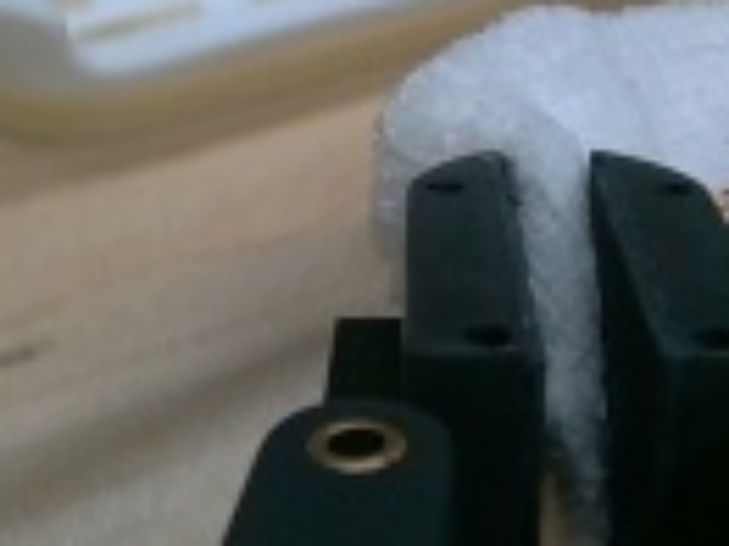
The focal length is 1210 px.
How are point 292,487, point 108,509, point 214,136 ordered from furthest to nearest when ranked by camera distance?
point 214,136 > point 108,509 > point 292,487

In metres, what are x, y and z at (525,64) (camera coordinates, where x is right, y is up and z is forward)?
(0.016, 0.020, 0.114)

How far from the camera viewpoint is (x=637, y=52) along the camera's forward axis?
0.410 ft

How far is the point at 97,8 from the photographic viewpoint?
0.189 meters

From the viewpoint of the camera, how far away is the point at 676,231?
9.0cm

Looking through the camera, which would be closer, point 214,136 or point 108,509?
point 108,509

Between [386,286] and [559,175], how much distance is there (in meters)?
0.083

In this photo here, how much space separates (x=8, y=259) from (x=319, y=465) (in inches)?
4.46

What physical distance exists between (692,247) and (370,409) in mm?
29

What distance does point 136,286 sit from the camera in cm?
17.5

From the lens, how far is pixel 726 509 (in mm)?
77

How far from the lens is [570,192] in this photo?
0.104 meters

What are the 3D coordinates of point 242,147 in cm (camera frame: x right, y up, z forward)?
(-2.0, 2.0, 19.7)

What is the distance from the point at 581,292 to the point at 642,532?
0.93 inches

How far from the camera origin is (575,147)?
10.9 cm

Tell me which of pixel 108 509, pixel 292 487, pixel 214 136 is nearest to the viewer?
pixel 292 487

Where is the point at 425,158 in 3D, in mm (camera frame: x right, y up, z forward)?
(6, 10, 106)

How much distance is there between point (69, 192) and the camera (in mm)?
182

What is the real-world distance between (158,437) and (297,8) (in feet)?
0.248

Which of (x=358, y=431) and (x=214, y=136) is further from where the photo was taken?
(x=214, y=136)

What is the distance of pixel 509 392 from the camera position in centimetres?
7.7
